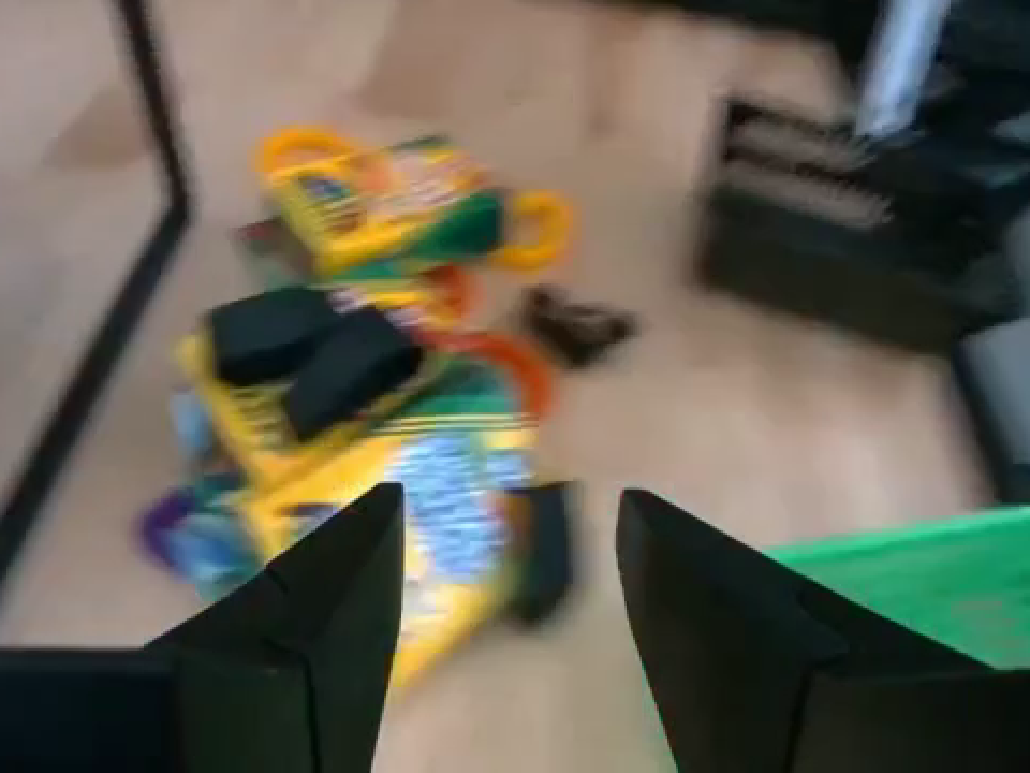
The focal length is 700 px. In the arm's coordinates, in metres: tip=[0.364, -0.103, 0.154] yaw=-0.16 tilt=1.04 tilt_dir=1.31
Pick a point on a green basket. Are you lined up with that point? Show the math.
Green basket: pixel (1001, 578)
Spot straight below the gripper: (393, 736)
Gap right in the image ≈ 0.221 m
Gap up in the image ≈ 0.055 m
Image right, in the arm's axes = (cos(yaw), sin(yaw)) = (cos(-0.16), sin(-0.16)) = (0.987, -0.159)
Image up, in the arm's axes = (-sin(yaw), cos(yaw)) = (0.159, 0.987)
Move = gap right × image right + gap up × image up = 0.221 × (0.987, -0.159) + 0.055 × (0.159, 0.987) = (0.227, 0.019) m
Target = tip + move = (0.364, -0.103) + (0.227, 0.019) = (0.591, -0.084) m
Length of the move = √(0.227² + 0.019²) = 0.228 m
Lined up (within 0.02 m)? 0.228 ≥ 0.02, so no
